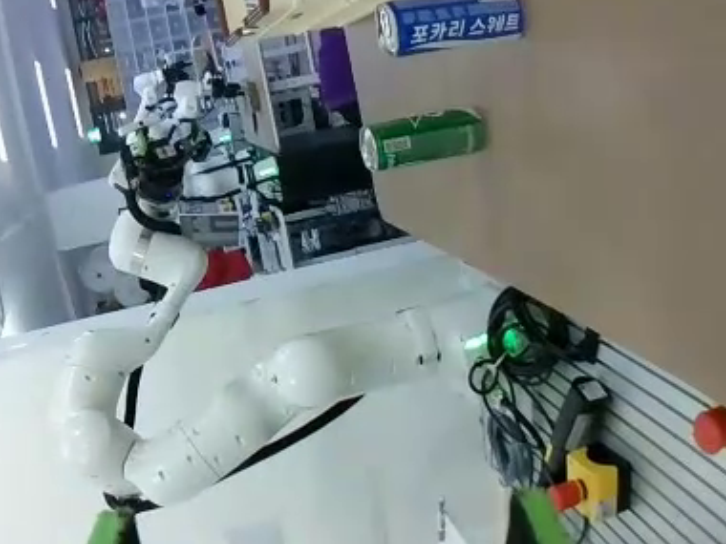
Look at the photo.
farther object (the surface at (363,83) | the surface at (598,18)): the surface at (363,83)
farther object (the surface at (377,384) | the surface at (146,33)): the surface at (146,33)
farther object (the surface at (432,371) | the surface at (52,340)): the surface at (52,340)
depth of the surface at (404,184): 1.051 meters
